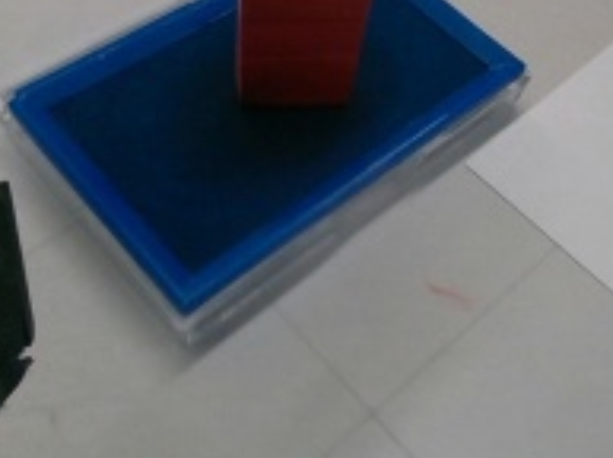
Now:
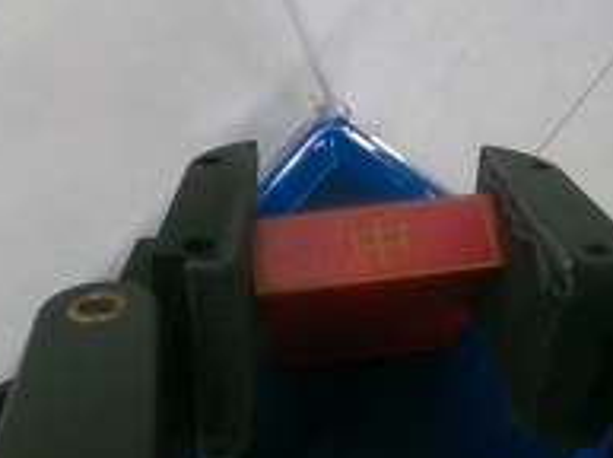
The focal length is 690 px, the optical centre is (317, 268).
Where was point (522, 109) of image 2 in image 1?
out of view
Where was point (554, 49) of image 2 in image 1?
out of view
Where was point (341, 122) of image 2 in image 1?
out of view
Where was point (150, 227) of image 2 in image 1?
out of view
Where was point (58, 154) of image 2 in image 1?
out of view
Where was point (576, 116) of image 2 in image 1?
out of view
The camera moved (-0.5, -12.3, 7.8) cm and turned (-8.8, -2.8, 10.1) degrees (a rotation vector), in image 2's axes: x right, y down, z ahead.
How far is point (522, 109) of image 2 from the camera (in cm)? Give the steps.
Match in image 1: out of view, so can't triangulate
Depth ≈ 15.5 cm
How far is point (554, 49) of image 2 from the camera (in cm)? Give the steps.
Match in image 1: out of view, so can't triangulate
Depth ≈ 16.0 cm
